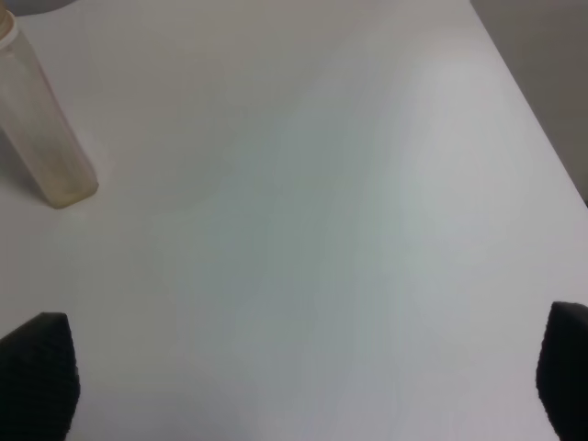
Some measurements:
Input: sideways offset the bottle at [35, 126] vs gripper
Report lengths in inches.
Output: It comes to 8.1 in to the left.
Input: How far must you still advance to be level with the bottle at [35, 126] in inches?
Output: Estimated 13.3 in.
